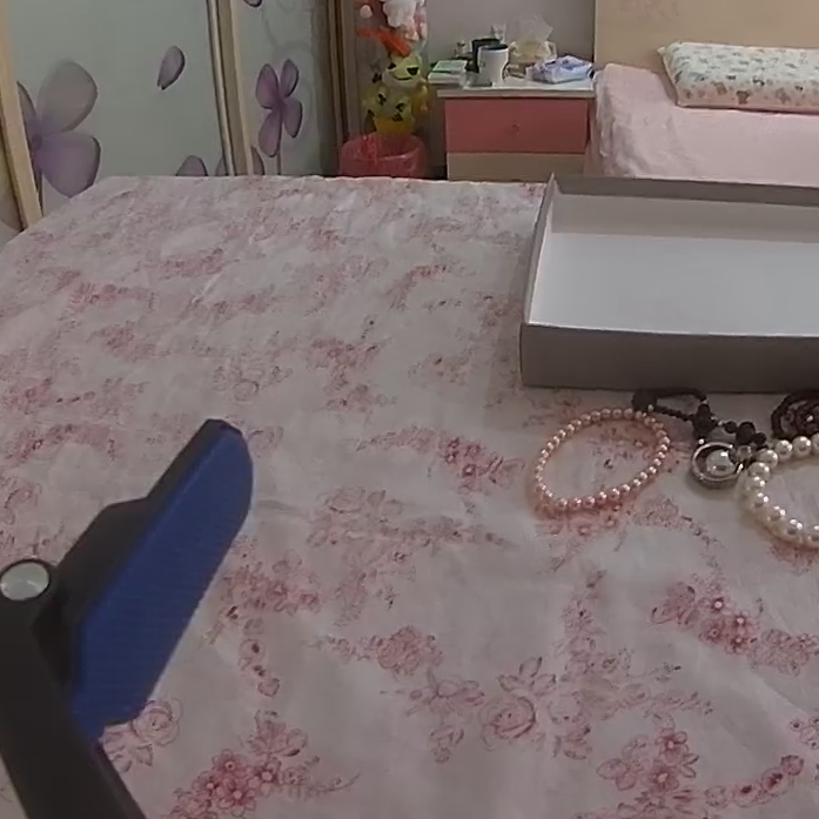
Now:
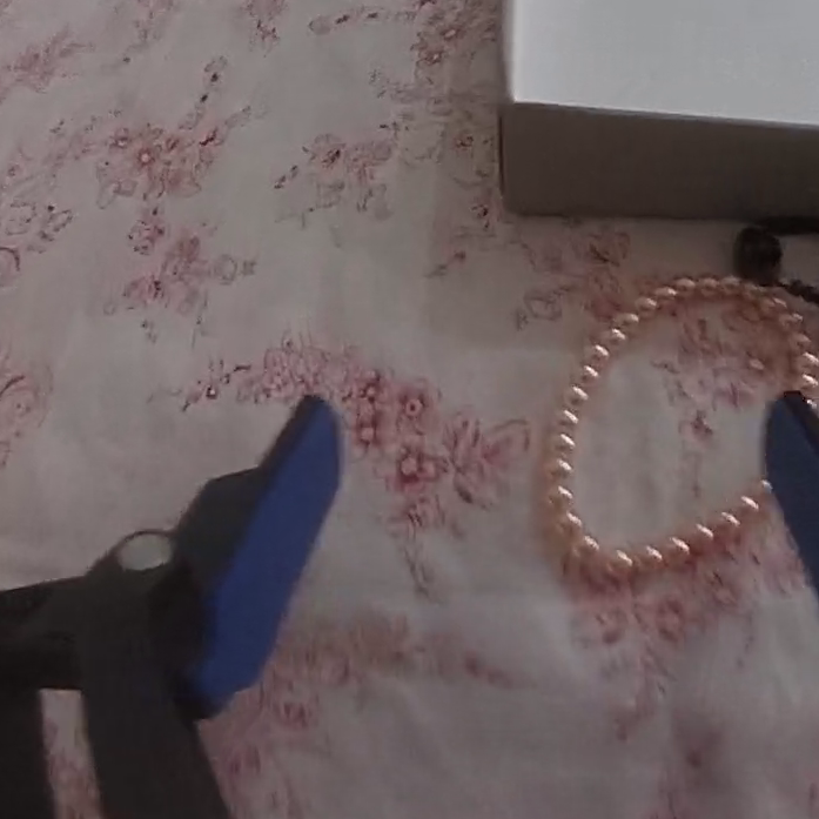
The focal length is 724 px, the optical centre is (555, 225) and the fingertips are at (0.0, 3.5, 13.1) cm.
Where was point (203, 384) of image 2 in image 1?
[369, 439]
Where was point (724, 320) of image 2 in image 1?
[624, 428]
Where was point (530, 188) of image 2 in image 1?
[534, 372]
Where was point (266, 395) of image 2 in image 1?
[402, 444]
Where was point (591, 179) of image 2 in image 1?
[565, 366]
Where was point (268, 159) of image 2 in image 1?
[404, 361]
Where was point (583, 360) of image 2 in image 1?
[553, 438]
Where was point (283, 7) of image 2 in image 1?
[408, 294]
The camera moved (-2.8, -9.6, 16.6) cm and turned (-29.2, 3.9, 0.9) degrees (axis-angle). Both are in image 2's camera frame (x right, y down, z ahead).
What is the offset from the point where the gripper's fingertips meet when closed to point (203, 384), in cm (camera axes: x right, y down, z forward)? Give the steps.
Match in image 1: (369, 439)
Lens distortion: large, but it has little effect on this depth
Without the rotation = (369, 439) rotated by (29.2, -3.9, -0.9) degrees = (319, 65)
Parallax in y = 65 - 384 = -319 px
Pixels from centre = 65 - 225 = -160 px
Depth = (focal length × move down - pixels from centre × move ahead) / parallax = (724 × (-9.6) - (-160) × 16.6) / (-319) = (-6950.4 - (-2656)) / (-319) = -4294.4 / (-319) = 13.5 cm
Right of the camera ≈ -7.4 cm
Down from the camera ≈ 3.3 cm
Offset = (right, down, depth) - fingertips = (-7.4, 3.3, 13.5) - (0.0, 3.5, 13.1) = (-7.4, -0.2, 0.4) cm
Between the fingers? no
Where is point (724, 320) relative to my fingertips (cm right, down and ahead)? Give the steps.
Match in image 1: (624, 428)
Lens distortion: small
Without the rotation = (624, 428) rotated by (29.2, -3.9, -0.9) degrees = (573, 50)
Parallax in y = 50 - 320 = -270 px
Pixels from centre = 50 - 225 = -175 px
Depth = (focal length × move down - pixels from centre × move ahead) / parallax = (724 × (-9.6) - (-175) × 16.6) / (-270) = (-6950.4 - (-2905)) / (-270) = -4045.4 / (-270) = 15.0 cm
Right of the camera = (x - centre x) × depth / focal length = (724 - 555) × 15.0 / 724 = 3.5 cm
Down from the camera = (y - centre y) × depth / focal length = (320 - 225) × 15.0 / 724 = 2.0 cm
Offset = (right, down, depth) - fingertips = (3.5, 2.0, 15.0) - (0.0, 3.5, 13.1) = (3.5, -1.5, 1.9) cm
Between the fingers? no
